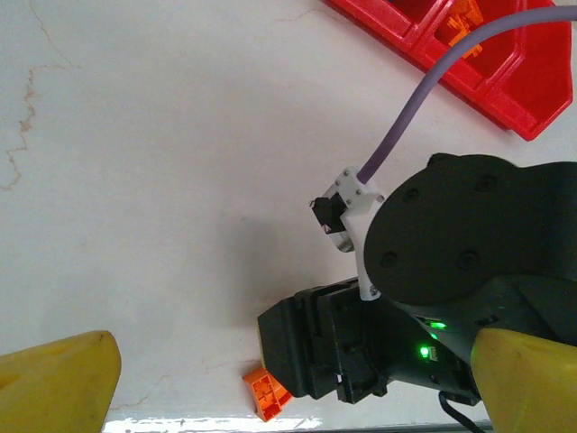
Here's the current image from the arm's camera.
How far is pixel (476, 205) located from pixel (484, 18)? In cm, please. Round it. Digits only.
49
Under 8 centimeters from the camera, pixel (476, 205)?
No
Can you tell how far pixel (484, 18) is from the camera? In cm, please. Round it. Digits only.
47
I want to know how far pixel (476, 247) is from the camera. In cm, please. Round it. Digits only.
10
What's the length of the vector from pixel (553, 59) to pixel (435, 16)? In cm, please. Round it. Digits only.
23
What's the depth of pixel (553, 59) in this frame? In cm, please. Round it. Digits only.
48
